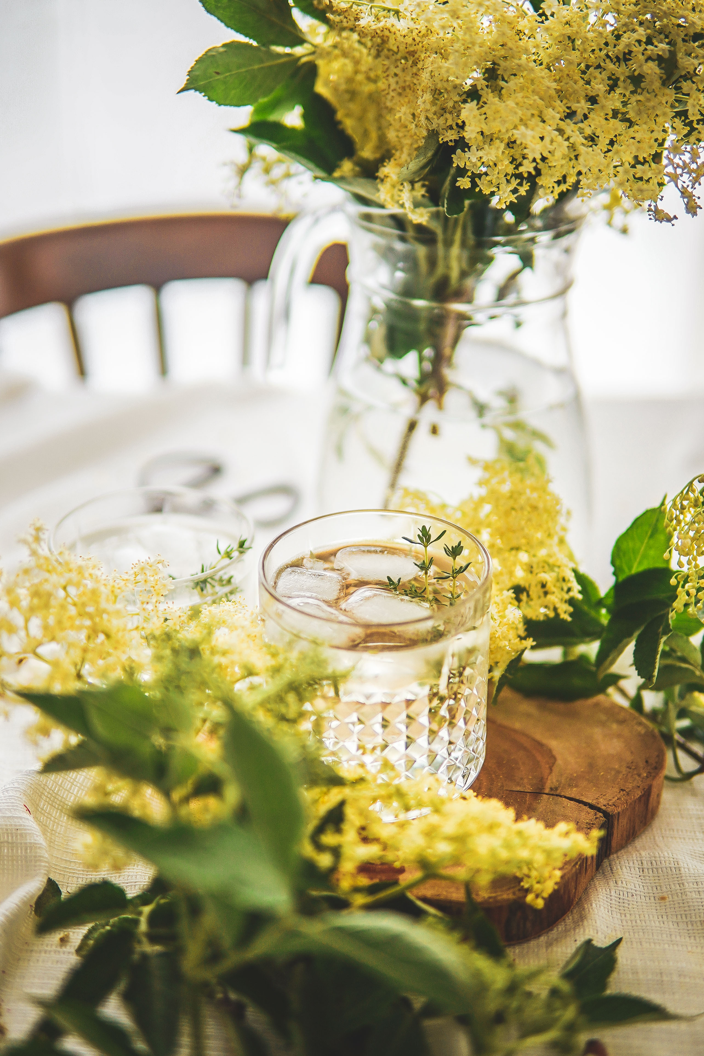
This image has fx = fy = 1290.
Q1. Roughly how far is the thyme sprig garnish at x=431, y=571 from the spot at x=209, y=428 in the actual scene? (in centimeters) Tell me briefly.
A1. About 42.8 cm apart.

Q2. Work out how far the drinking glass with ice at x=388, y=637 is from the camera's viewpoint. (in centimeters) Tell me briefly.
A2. Somewhere near 44.7 cm.

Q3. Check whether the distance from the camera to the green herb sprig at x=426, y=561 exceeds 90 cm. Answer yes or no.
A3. No

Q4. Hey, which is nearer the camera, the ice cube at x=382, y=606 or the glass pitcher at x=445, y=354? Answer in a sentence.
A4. Pretty sure it's the ice cube.

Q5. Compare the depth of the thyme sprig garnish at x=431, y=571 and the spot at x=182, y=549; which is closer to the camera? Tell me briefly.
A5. The thyme sprig garnish at x=431, y=571, I think.

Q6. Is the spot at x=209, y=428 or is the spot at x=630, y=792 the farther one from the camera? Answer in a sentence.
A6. The spot at x=209, y=428 is more distant.

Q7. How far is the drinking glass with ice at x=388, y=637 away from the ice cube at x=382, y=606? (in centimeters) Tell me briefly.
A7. Straight line: 3.5 cm.

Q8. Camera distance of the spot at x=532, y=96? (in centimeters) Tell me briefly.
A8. About 48.9 cm.

